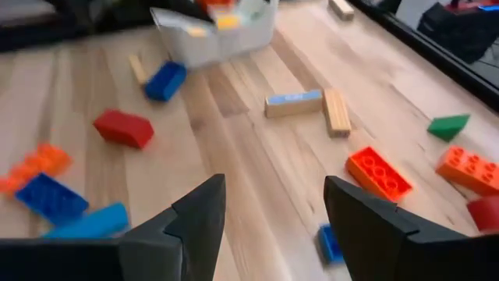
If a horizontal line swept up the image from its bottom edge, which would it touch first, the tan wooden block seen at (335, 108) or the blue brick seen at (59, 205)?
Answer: the blue brick
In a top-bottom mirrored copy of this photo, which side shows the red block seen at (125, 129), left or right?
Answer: left
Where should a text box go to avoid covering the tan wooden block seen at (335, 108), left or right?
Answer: left
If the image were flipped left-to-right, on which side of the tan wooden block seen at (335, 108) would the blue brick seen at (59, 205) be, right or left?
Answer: right
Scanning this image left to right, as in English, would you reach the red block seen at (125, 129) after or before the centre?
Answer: before
